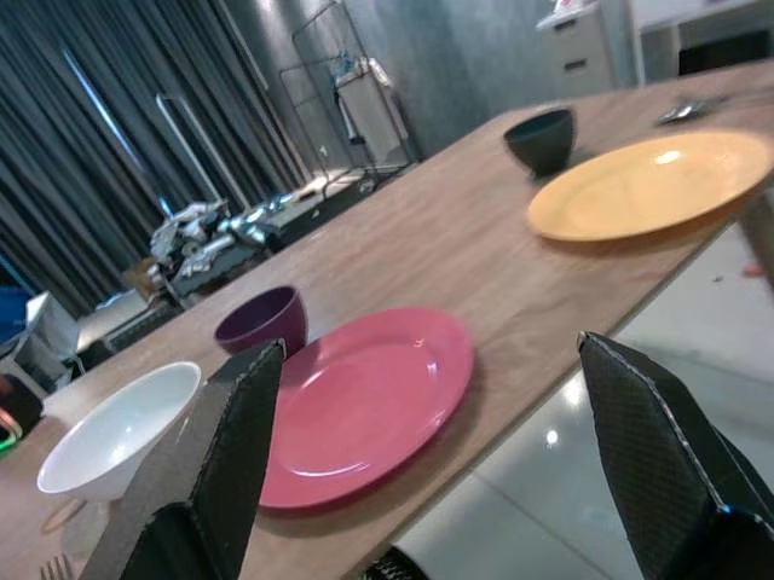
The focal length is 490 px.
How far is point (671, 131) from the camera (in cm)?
59.6
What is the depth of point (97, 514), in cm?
39.7
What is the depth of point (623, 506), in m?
0.087
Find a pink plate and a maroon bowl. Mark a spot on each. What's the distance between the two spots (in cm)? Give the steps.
Pink plate: at (371, 389), depth ≈ 39.3 cm
Maroon bowl: at (264, 325), depth ≈ 44.8 cm
Gap in the image plane ≈ 11.1 cm
Depth gap = 44.8 - 39.3 = 5.5 cm
Distance = √(gap in the image plane² + depth gap²) = √(11.1² + 5.5²) = 12.4 cm
